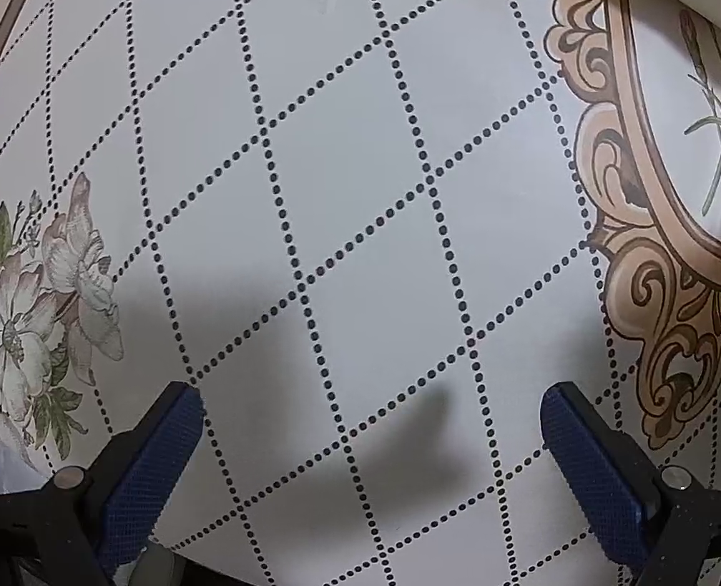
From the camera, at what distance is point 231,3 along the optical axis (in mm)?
242

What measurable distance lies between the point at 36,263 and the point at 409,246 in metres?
0.281

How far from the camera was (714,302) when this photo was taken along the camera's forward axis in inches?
9.16

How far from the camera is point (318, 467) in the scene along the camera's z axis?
0.868 feet

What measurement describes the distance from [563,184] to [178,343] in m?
0.259

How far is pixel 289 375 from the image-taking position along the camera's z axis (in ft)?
0.854

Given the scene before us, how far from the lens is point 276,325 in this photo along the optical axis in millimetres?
258

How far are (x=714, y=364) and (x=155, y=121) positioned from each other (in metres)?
0.426

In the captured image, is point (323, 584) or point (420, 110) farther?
point (323, 584)

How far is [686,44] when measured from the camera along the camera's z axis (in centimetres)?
21.5

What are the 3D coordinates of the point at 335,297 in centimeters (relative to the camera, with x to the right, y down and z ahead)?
(-1.5, 0.3, 25.4)

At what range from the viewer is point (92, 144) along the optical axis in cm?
26.1

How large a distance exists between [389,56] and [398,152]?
0.205ft

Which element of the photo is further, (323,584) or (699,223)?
(323,584)

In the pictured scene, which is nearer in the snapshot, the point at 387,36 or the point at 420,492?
the point at 387,36

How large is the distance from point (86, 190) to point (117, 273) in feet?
0.219

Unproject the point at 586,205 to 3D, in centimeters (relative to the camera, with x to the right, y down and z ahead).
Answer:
(13.7, -5.1, 23.7)

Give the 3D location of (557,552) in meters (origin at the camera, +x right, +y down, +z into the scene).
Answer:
(0.141, 0.193, 0.258)

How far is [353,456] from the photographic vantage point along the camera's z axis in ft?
0.859

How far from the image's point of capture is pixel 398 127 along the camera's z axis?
242mm

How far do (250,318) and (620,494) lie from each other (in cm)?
22.5
